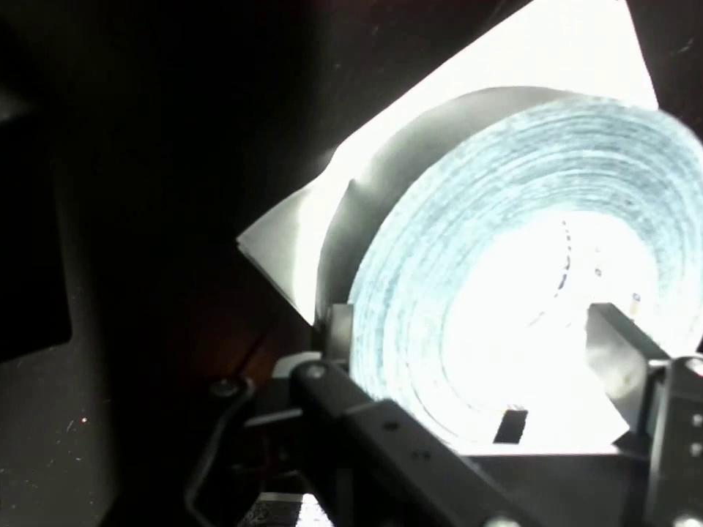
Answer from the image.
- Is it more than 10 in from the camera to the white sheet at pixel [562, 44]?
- No.
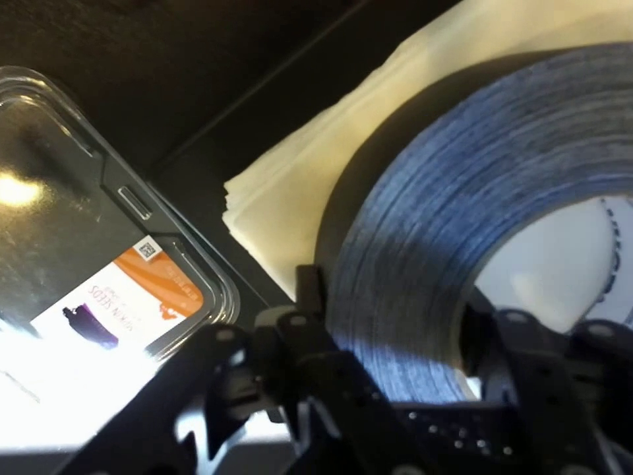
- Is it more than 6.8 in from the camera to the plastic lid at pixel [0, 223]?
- Yes.
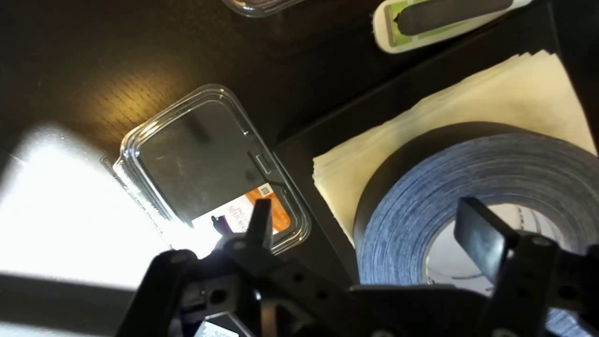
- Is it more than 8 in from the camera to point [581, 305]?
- No.
